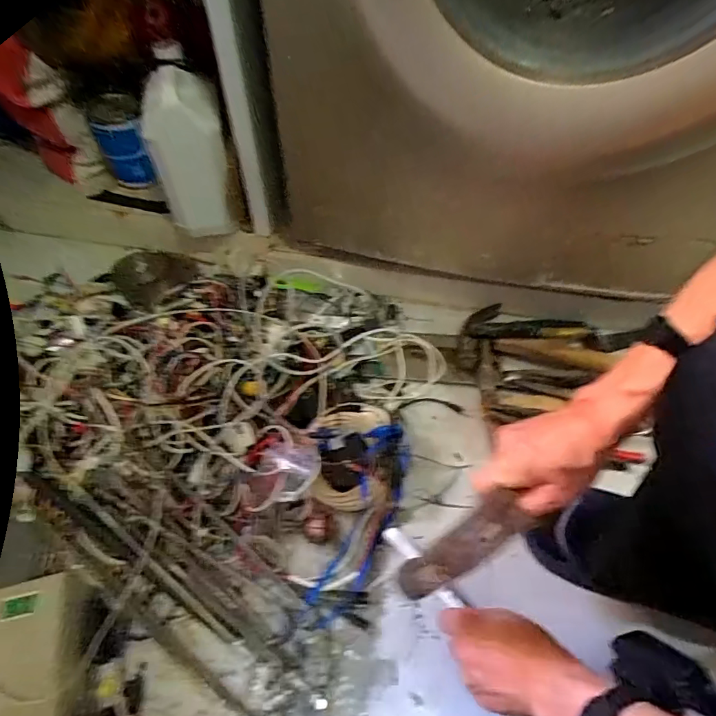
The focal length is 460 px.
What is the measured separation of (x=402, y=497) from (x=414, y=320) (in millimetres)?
299

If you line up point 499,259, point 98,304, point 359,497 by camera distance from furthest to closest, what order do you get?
point 98,304
point 499,259
point 359,497

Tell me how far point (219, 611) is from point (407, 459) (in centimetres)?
27.1

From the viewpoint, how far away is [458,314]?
0.76m

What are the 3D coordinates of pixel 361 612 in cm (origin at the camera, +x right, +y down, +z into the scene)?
(0.4, 28.8, 51.5)

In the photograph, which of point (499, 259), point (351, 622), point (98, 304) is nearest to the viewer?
point (351, 622)

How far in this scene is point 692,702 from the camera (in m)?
0.30

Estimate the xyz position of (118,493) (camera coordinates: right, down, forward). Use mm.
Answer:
(-286, 162, 543)

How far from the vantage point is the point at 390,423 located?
0.59m

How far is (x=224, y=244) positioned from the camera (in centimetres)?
77.8

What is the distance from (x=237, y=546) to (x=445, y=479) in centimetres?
27.1

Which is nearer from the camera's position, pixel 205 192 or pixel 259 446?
pixel 259 446

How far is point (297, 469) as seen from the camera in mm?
514

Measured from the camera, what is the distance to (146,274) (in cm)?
78.8

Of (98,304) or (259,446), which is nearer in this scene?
(259,446)

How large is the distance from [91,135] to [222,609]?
0.79 metres

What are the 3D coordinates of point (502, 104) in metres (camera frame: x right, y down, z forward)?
(0.150, -0.264, 0.474)

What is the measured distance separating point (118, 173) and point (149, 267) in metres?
0.20

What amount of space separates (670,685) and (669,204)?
0.47 m

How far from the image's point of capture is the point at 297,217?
0.71 meters

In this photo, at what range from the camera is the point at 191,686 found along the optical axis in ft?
1.55

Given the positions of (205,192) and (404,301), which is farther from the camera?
(404,301)

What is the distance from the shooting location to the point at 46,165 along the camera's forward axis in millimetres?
852
